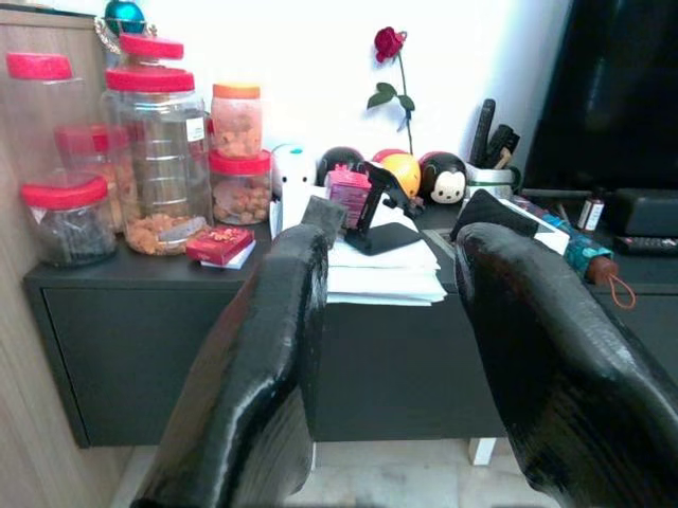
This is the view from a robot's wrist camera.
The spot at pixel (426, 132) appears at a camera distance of 91 centimetres.
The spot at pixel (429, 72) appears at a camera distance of 86 centimetres.
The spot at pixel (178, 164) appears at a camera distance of 61 centimetres.
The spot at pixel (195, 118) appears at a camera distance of 60 centimetres.
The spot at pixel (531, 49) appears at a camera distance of 85 centimetres.
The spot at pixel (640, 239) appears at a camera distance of 76 centimetres.
